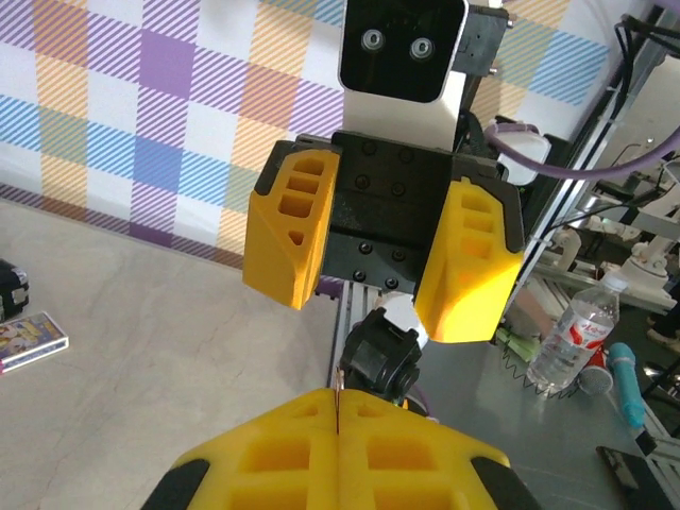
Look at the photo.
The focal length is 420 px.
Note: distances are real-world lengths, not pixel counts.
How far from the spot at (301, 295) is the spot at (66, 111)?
It comes to 32.1 inches.

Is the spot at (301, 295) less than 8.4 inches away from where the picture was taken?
yes

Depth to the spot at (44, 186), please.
Somewhere near 31.7 inches.

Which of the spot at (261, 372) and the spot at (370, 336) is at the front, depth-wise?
I'd say the spot at (370, 336).

